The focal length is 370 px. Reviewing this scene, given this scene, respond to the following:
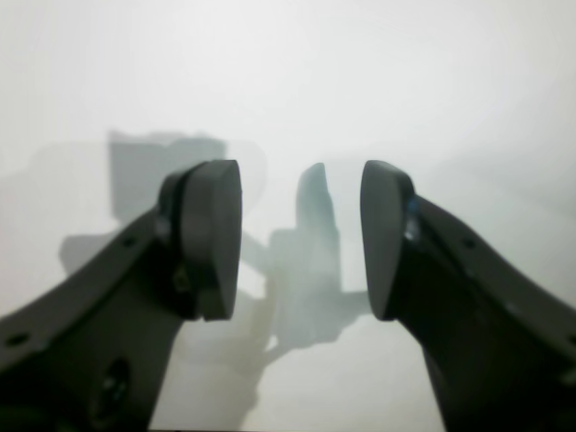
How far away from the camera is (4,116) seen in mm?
113

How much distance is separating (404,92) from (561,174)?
97 mm

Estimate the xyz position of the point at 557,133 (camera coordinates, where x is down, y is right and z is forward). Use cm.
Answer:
(-3.7, 12.2, 15.8)

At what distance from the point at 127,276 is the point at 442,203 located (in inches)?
5.19

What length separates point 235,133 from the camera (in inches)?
5.06

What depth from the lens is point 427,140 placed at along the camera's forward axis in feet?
0.477

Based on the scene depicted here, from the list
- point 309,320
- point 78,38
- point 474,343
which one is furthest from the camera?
point 309,320

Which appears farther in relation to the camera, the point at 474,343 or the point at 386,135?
the point at 386,135

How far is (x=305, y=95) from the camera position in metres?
0.128

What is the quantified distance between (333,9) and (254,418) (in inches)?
7.12

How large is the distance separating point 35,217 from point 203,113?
6.3 cm

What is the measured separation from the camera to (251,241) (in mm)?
147

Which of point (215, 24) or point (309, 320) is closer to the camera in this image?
point (215, 24)

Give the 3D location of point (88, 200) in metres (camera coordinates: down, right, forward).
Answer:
(-0.005, -0.065, 0.128)

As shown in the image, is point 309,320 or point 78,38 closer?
point 78,38

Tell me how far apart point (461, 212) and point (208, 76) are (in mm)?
120

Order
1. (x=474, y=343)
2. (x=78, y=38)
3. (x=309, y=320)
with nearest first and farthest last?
(x=474, y=343), (x=78, y=38), (x=309, y=320)

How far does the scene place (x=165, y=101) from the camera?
12.0cm

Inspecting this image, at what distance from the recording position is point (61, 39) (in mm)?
108

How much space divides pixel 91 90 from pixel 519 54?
0.153 meters

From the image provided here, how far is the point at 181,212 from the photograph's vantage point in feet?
0.261

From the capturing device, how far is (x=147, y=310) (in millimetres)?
79

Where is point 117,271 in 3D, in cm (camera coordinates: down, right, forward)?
(1.0, -3.1, 7.3)
